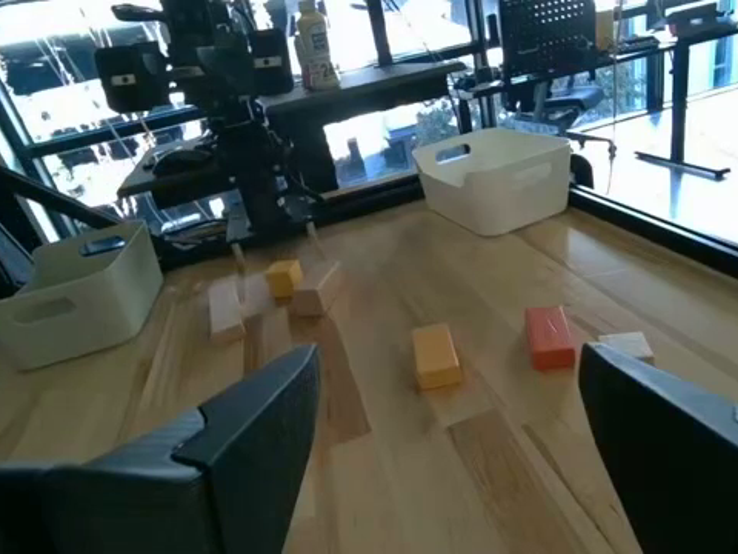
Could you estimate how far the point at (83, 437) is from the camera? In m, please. 0.399 m
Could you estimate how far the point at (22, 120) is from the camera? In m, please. 3.204 m
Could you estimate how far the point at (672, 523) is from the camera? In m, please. 0.072 m
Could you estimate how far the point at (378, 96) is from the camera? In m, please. 1.091 m
